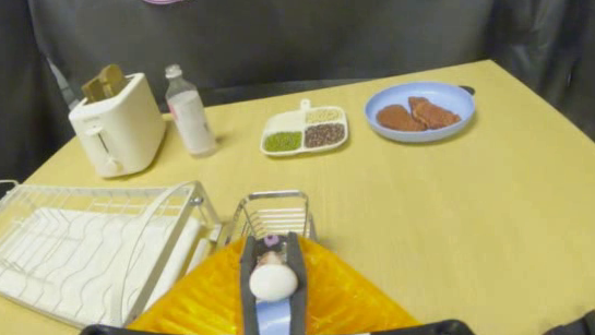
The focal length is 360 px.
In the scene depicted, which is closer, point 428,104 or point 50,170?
point 428,104

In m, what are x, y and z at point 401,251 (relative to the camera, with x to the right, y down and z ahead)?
(0.119, 0.115, 0.395)

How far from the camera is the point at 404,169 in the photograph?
51.0 cm

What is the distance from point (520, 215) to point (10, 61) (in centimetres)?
125.5

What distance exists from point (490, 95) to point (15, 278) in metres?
0.917

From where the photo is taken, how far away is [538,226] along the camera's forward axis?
1.171 ft

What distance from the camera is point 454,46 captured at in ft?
2.508

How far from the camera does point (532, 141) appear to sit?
47.9 cm

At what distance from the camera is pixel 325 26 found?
801mm

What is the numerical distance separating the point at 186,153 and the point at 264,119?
0.177m

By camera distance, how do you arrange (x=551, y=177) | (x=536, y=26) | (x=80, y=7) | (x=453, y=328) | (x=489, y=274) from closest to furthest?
1. (x=453, y=328)
2. (x=489, y=274)
3. (x=551, y=177)
4. (x=536, y=26)
5. (x=80, y=7)

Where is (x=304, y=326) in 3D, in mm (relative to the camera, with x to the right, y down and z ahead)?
(2, 50, 89)

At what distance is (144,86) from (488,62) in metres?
0.773

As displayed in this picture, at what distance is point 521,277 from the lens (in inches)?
12.34

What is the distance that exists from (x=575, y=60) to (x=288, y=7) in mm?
816

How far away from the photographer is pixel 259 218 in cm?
47.7

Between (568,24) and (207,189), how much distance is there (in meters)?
0.969

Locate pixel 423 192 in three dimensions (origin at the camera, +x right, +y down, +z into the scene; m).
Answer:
(0.167, 0.044, 0.461)

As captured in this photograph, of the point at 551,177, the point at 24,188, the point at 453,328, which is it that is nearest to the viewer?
the point at 453,328

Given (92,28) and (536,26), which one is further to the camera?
(92,28)

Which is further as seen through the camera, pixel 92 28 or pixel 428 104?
pixel 92 28

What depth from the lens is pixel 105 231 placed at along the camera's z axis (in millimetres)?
492

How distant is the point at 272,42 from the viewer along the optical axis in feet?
2.765
